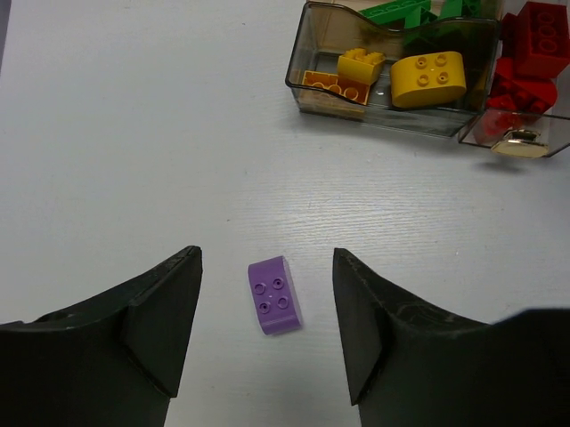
Question: Is the small brass latch sitting left or right of the fingertips?
a: right b: left
Answer: a: right

Question: whats the distance gripper tips -> the green brick @ <383, 17>
a: 152 mm b: 626 mm c: 308 mm
Answer: c: 308 mm

Question: Find the depth of the purple lego.
a: 284 mm b: 402 mm
Answer: a: 284 mm

Question: How much farther forward along the tool axis is the small brass latch than the fingertips?
a: 70 mm b: 200 mm c: 99 mm d: 141 mm
Answer: d: 141 mm

